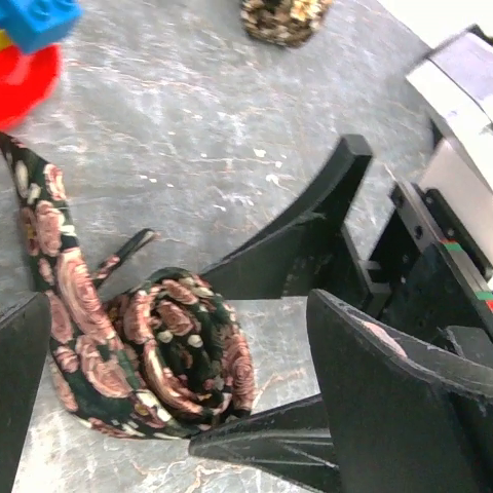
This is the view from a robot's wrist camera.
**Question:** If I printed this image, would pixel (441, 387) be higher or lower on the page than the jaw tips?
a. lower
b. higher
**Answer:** a.

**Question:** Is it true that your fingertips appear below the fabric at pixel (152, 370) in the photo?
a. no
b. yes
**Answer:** a.

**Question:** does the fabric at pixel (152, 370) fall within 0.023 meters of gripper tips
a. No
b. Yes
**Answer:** a.

